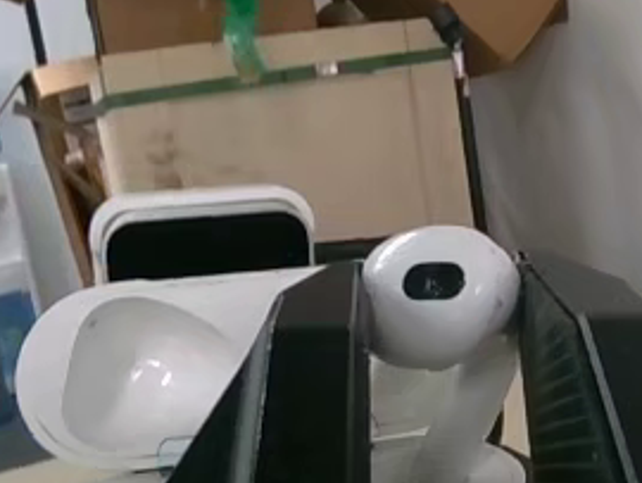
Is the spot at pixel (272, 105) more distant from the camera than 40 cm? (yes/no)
yes
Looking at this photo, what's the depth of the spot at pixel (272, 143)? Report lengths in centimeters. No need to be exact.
That's 100 cm.
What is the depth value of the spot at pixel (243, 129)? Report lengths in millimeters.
987 mm.
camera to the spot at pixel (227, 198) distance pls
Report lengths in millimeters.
The spot at pixel (227, 198) sits about 203 mm away.
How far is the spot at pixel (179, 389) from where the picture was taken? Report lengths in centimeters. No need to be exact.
Somewhere near 13 cm.
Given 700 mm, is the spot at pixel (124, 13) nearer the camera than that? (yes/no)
no
